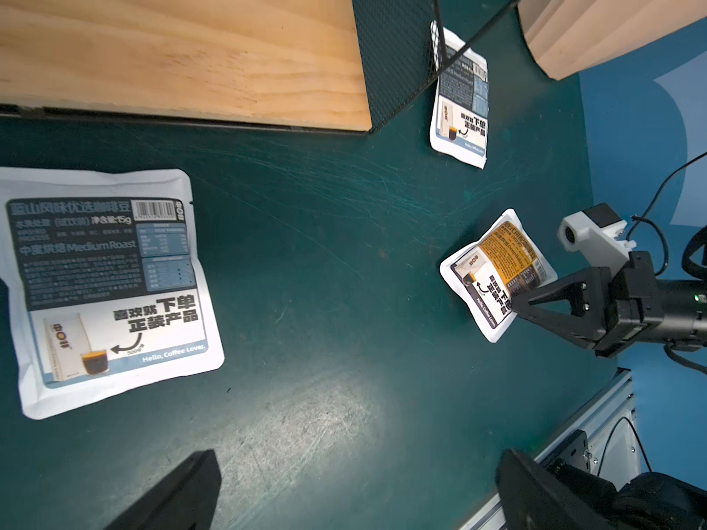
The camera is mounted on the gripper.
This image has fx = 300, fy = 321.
Operator: Order the surface at (48, 281) and the surface at (466, 74) by distance to the camera: which is closest? Reply in plain English.
Robot: Between the surface at (48, 281) and the surface at (466, 74), the one closer to the camera is the surface at (48, 281).
Operator: Depth of the surface at (9, 308) from the viewer? A rough figure will do. Reply in plain English.
Robot: Seen from the camera, the surface at (9, 308) lies at a depth of 16cm.
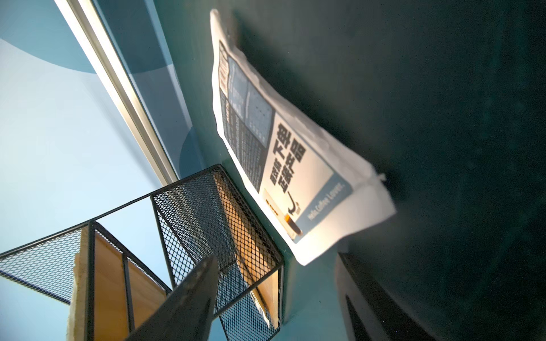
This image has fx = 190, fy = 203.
Operator: Order the surface at (287, 234) and the surface at (66, 168) by distance to the camera: which is closest? Reply in plain English.
Robot: Between the surface at (287, 234) and the surface at (66, 168), the one closer to the camera is the surface at (287, 234).
Operator: Depth of the surface at (369, 287) from the viewer? A rough figure will do. Reply in plain English.
Robot: Seen from the camera, the surface at (369, 287) lies at a depth of 7cm.
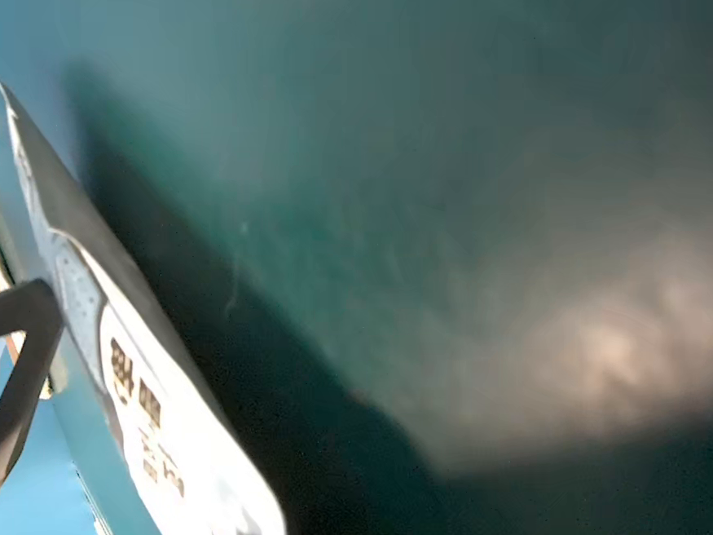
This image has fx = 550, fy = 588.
Operator: Order the surface at (675, 230) and the surface at (273, 435) by distance to the camera: which is closest? Reply in plain English.
Robot: Between the surface at (675, 230) and the surface at (273, 435), the one closer to the camera is the surface at (675, 230).
Operator: Depth of the surface at (525, 75) from the viewer? A rough figure will do. Reply in plain English.
Robot: Seen from the camera, the surface at (525, 75) lies at a depth of 4cm.
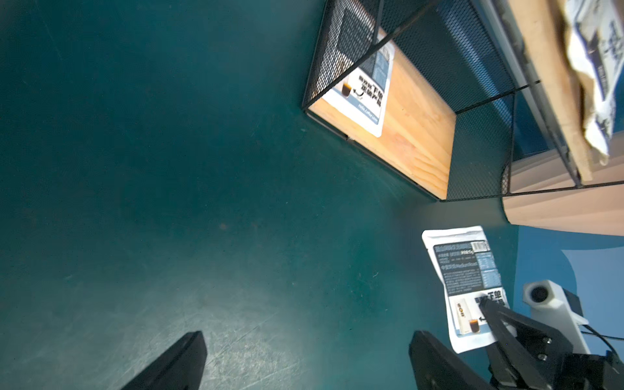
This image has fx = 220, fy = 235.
Operator: Order the surface at (272, 197) and the surface at (319, 134) by distance to the camera: which is closest? Reply in plain English.
Robot: Between the surface at (272, 197) and the surface at (319, 134), the one closer to the camera is the surface at (272, 197).
Operator: Depth of the surface at (335, 151) from the viewer? A rough figure will do. Reply in plain English.
Robot: Seen from the camera, the surface at (335, 151) lies at a depth of 25cm.
